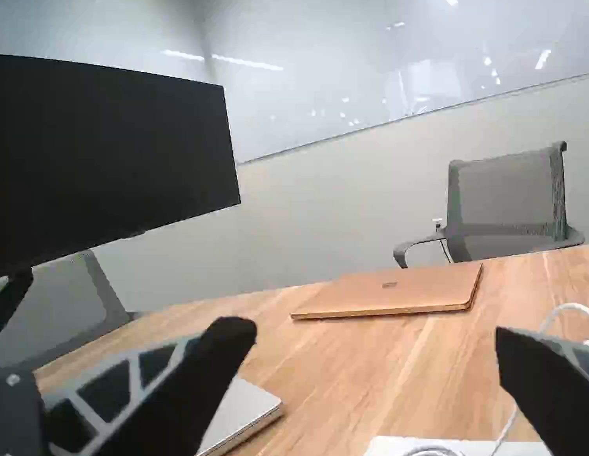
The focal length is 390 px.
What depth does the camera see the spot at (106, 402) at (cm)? The spot at (106, 402) sits about 7.8 cm away.
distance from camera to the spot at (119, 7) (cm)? 256.6 cm, roughly.
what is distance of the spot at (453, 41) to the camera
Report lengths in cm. Maybe 204.1 cm.
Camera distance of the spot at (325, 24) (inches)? It's about 96.8 in away.
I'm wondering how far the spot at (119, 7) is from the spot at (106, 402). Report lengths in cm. About 315.6 cm, straight-line.
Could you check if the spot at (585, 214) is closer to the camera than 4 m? Yes.
